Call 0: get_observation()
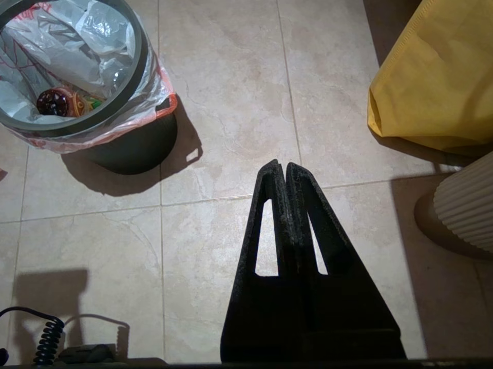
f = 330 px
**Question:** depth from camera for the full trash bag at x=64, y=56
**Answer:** The camera is 21.5 in from the full trash bag at x=64, y=56.

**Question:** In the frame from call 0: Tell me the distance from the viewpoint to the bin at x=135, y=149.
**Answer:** 24.6 in from the camera.

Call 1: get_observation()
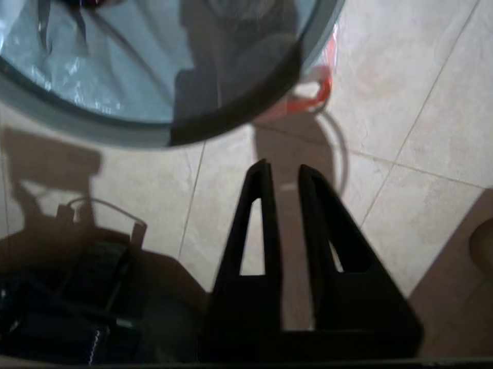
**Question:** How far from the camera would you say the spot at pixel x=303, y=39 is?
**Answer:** 8.5 in.

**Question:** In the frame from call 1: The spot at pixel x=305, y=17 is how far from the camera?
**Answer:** Approximately 8.4 in.

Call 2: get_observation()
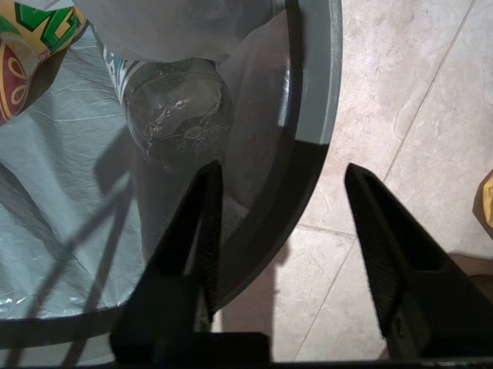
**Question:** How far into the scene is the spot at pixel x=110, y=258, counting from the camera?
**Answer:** It's 6.4 in away.

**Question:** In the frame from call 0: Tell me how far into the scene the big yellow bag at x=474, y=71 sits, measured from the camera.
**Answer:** About 18.2 in from the camera.

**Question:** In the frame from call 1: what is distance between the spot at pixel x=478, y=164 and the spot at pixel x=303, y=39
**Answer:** Approximately 18.6 in.

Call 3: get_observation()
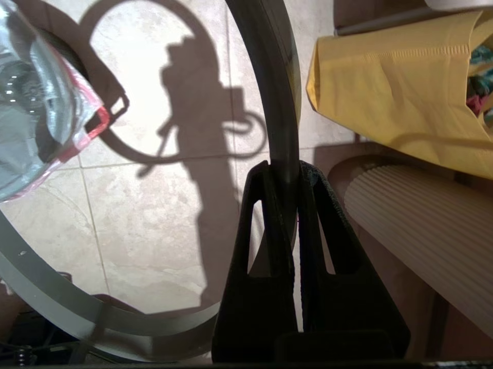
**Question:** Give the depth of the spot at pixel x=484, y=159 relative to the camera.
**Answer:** Depth: 16.0 in.

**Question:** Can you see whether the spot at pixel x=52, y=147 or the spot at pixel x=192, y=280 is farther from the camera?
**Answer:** The spot at pixel x=192, y=280, by depth.

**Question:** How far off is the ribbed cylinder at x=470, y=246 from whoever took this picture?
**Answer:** The depth is 15.8 in.

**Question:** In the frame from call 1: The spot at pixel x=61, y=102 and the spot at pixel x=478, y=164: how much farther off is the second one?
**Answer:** Roughly 11.8 in.

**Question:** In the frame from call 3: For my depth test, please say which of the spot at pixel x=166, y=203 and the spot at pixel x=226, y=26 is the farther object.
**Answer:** I'd go with the spot at pixel x=166, y=203.

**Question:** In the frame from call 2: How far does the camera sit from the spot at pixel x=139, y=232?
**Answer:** Depth: 6.6 in.

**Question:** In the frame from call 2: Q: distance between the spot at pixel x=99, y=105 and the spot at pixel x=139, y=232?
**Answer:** Around 3.7 in.

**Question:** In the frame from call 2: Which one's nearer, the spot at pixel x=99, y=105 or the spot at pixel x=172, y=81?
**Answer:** The spot at pixel x=172, y=81 is nearer.

